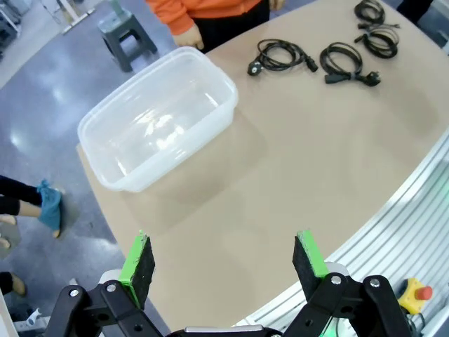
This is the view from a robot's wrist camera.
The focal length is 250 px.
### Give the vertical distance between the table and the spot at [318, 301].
Its height is 16.7 inches.

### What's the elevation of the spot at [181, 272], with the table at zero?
Its height is 0.0 inches.

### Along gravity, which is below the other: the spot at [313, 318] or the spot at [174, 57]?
The spot at [174, 57] is lower.

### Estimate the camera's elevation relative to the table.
The camera is at 20.5 inches.

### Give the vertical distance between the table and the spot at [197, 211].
It's 0.0 inches up.

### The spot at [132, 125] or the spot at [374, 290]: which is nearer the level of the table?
The spot at [132, 125] is lower.

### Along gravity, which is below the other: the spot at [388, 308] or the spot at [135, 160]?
The spot at [135, 160] is lower.

